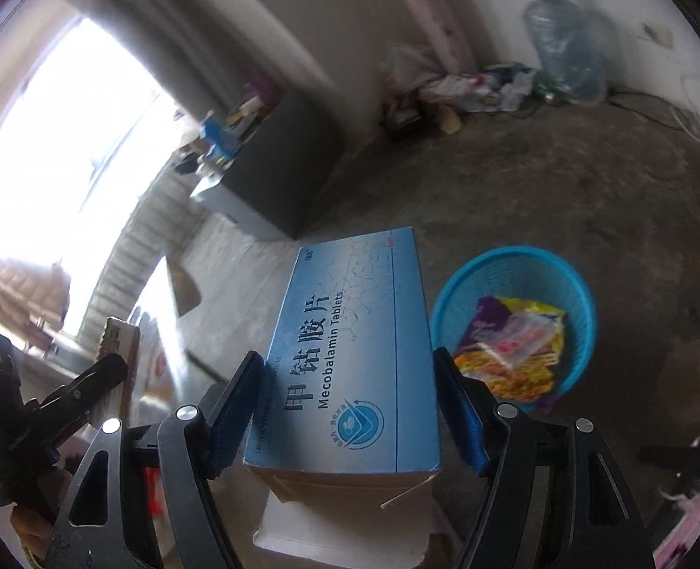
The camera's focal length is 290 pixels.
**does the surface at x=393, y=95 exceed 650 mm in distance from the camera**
yes

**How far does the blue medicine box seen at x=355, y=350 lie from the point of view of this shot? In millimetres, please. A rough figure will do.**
In camera coordinates, the blue medicine box seen at x=355, y=350 has a depth of 103 mm.

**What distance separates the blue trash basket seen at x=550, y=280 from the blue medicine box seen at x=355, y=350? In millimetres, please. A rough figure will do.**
The distance from the blue trash basket seen at x=550, y=280 to the blue medicine box seen at x=355, y=350 is 425 mm.

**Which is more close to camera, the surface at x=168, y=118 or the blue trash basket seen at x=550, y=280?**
In the depth comparison of the surface at x=168, y=118 and the blue trash basket seen at x=550, y=280, the closer one is the blue trash basket seen at x=550, y=280.

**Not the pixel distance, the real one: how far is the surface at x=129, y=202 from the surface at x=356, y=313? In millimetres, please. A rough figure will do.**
The real-world distance between the surface at x=129, y=202 and the surface at x=356, y=313 is approximately 2378 mm.

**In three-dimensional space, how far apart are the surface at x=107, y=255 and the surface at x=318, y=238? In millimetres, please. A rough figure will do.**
The distance of the surface at x=107, y=255 from the surface at x=318, y=238 is about 1917 mm.

